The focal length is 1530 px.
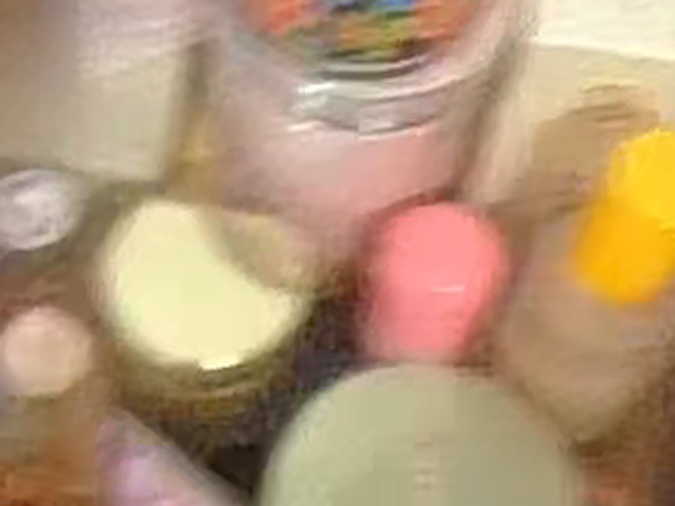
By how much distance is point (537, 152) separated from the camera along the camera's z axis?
43.9 cm

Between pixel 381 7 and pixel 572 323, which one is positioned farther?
pixel 572 323

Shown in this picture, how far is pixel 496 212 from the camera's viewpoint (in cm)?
44.4

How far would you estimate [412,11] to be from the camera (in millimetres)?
386

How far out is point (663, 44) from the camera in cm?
40.1

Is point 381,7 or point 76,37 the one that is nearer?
point 381,7

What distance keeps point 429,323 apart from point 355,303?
2.2cm

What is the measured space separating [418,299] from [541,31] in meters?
0.089

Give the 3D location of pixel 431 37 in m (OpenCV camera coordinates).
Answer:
(0.023, -0.053, 0.382)

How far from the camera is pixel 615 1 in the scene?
40.5cm

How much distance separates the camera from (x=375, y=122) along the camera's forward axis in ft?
1.439

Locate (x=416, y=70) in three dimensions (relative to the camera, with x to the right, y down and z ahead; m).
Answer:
(0.020, -0.047, 0.403)

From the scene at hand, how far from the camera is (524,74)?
0.415 m

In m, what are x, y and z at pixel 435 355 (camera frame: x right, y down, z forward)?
(0.028, 0.030, 0.452)

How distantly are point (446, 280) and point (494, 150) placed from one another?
0.132ft

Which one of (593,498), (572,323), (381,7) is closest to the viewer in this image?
(381,7)

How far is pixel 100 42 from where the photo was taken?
1.526 ft

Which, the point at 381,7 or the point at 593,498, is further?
the point at 593,498

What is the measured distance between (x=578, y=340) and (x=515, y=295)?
0.070 ft

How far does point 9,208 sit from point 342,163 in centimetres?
9.7

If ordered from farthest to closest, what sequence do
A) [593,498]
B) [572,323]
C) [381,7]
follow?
[593,498] → [572,323] → [381,7]

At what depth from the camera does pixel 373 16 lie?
38.7 centimetres

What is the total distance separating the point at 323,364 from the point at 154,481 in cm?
6.2
